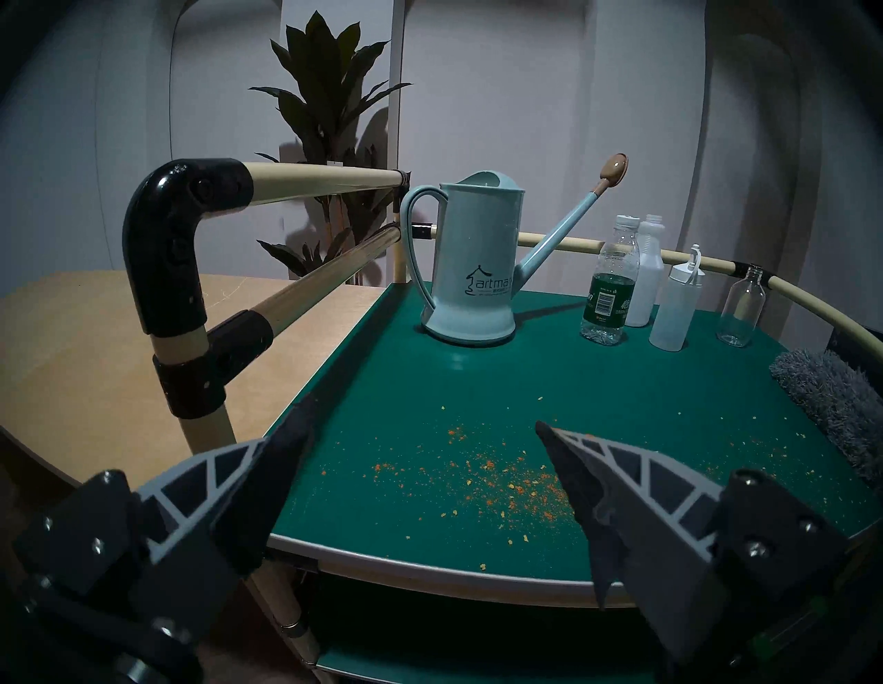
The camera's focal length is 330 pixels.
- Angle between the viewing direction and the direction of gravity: 64°
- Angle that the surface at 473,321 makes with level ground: 75°
